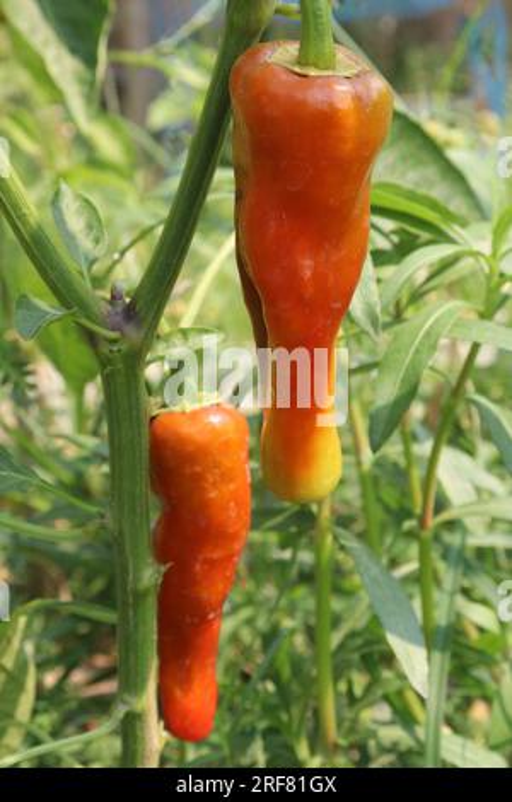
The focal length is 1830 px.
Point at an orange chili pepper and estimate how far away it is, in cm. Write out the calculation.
Position in the image: (302, 231)
Edges: (296, 46), (299, 500)
Span in the image = √((299 - 296)² + (500 - 46)²) = 454 px
Real span ≈ 8.8 cm
Distance = focal length · real span / span in the image = 1830 · 8.8 / 454 = 35.5 cm
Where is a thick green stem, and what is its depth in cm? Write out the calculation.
Position in the image: (133, 557)
Edges: (123, 352), (144, 765)
Span in the image = √((144 - 123)² + (765 - 352)²) = 414 px
Real span ≈ 9.2 cm
Distance = focal length · real span / span in the image = 1830 · 9.2 / 414 = 40.7 cm
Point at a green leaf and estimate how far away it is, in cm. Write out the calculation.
Position in the image: (442, 656)
Edges: (429, 767), (461, 534)
Span in the image = √((461 - 429)² + (767 - 534)²) = 235 px
Real span ≈ 5.8 cm
Distance = focal length · real span / span in the image = 1830 · 5.8 / 235 = 45.2 cm
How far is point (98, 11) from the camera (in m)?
0.435
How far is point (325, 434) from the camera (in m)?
0.375
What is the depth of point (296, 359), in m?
0.364
